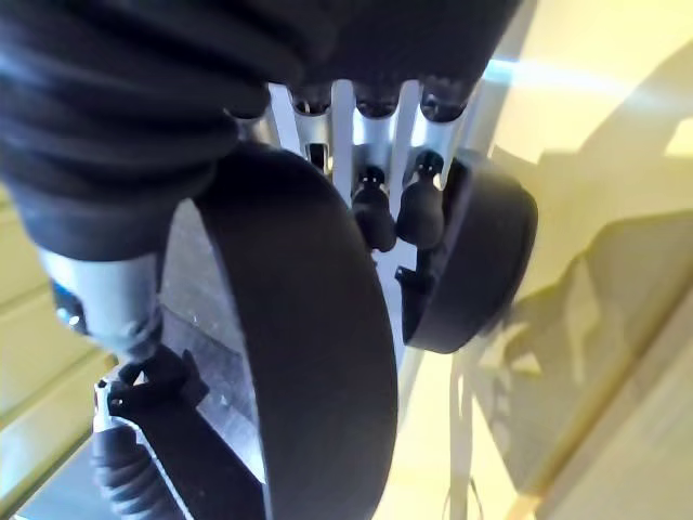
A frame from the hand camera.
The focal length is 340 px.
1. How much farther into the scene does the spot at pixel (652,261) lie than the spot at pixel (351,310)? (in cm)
The extra depth of the spot at pixel (652,261) over the spot at pixel (351,310) is 4.0 centimetres.
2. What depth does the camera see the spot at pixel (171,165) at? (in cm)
The distance from the camera to the spot at pixel (171,165) is 6.2 centimetres.
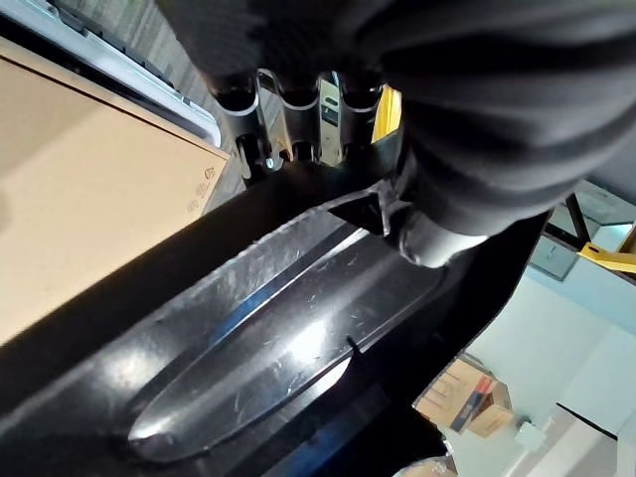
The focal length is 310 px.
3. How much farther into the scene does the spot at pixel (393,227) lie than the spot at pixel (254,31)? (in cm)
The extra depth of the spot at pixel (393,227) over the spot at pixel (254,31) is 3.7 centimetres.
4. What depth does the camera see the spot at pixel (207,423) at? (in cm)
The distance from the camera to the spot at pixel (207,423) is 14.6 centimetres.
